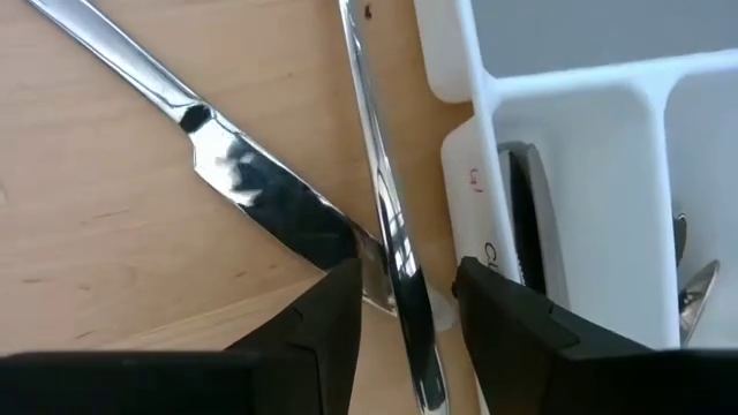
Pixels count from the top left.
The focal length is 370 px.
How far are the tips of the gripper jaws from the knife @ (239, 168)?
Answer: About 60 millimetres
